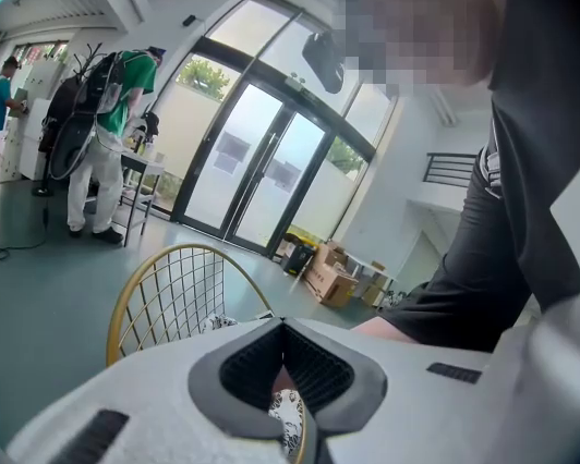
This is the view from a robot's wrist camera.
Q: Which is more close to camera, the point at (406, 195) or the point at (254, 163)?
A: The point at (254, 163).
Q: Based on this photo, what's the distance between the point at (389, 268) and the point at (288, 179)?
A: 10.1 ft.
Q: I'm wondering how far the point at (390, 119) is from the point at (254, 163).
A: 9.7 ft.
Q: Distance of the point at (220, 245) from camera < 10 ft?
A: Yes.
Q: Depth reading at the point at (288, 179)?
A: 8.4 ft.
